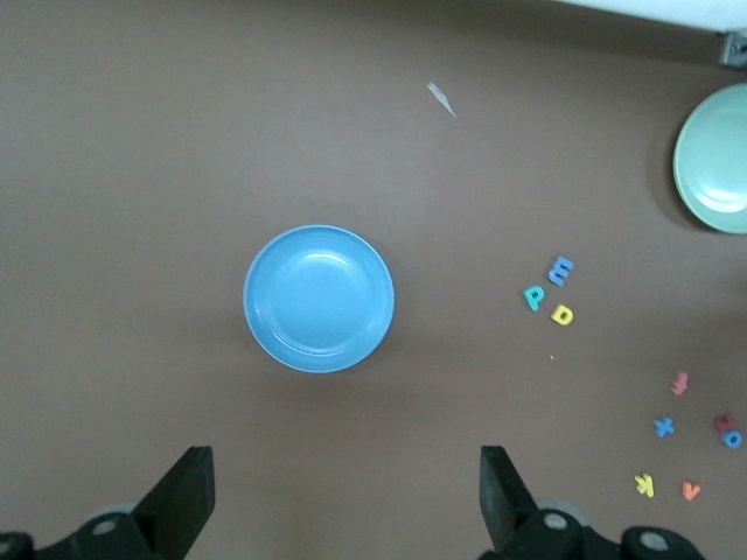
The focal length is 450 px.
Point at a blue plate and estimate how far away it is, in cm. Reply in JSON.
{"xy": [319, 300], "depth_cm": 61.6}
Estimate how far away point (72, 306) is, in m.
0.604
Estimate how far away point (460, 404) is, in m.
0.652
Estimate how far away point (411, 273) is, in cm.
62.7
